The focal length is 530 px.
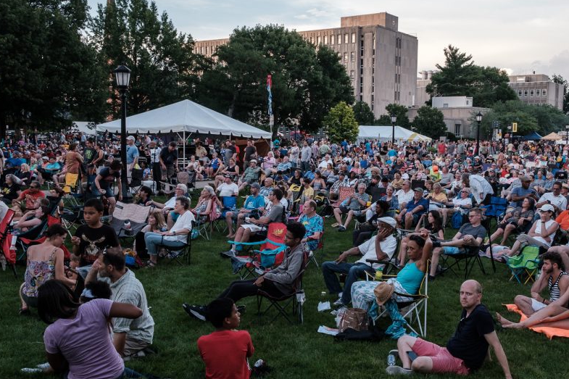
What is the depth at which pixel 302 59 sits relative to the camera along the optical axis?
51283 millimetres

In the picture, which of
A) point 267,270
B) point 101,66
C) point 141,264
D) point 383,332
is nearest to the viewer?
point 383,332

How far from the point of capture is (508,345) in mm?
5357

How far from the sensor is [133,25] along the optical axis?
4317 cm

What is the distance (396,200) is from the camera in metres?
12.1

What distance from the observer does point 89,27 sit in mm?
39396

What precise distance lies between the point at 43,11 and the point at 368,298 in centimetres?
2926

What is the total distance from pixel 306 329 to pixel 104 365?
2.34m

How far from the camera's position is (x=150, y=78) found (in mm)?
43263

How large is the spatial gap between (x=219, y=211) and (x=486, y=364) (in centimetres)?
722

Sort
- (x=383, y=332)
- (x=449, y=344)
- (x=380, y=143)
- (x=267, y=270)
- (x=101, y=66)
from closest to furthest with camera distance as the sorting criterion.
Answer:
(x=449, y=344), (x=383, y=332), (x=267, y=270), (x=101, y=66), (x=380, y=143)

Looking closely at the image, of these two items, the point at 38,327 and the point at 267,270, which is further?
the point at 267,270

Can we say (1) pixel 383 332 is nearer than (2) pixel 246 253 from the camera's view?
Yes

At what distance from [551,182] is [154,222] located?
1012 centimetres

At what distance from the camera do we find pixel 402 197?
12013 millimetres

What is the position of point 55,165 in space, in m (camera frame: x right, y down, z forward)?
(-7.56, -0.79, 17.52)

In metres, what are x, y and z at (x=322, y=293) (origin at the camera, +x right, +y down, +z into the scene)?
(0.51, 1.41, 7.07)

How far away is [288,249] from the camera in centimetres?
626

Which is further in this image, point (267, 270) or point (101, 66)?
point (101, 66)

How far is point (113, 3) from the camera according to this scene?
4402 cm

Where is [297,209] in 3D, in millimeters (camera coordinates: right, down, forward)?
(327, 505, 13105)

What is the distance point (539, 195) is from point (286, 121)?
43179 millimetres

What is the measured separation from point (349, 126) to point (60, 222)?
133 feet
